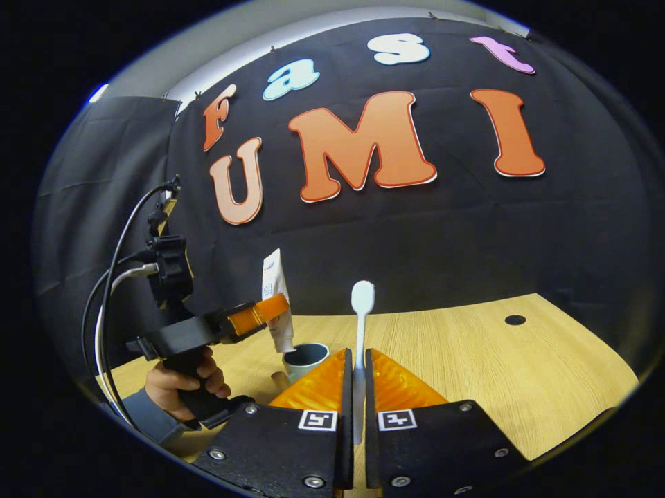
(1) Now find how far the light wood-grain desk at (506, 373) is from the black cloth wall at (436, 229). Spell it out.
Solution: Fifteen inches.
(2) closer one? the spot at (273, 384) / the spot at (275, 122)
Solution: The spot at (273, 384).
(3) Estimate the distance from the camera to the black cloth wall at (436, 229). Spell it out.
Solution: Nineteen inches.
